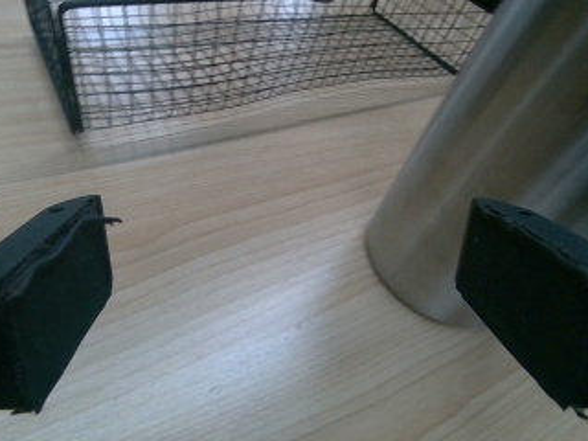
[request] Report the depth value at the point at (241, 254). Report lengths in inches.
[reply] 8.2 in
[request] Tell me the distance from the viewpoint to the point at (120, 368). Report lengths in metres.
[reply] 0.159 m
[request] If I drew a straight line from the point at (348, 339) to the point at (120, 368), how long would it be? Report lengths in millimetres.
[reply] 103 mm
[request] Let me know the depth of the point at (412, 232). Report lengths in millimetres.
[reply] 194 mm
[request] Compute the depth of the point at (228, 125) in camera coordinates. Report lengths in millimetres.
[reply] 275 mm
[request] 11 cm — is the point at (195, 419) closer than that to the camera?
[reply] no
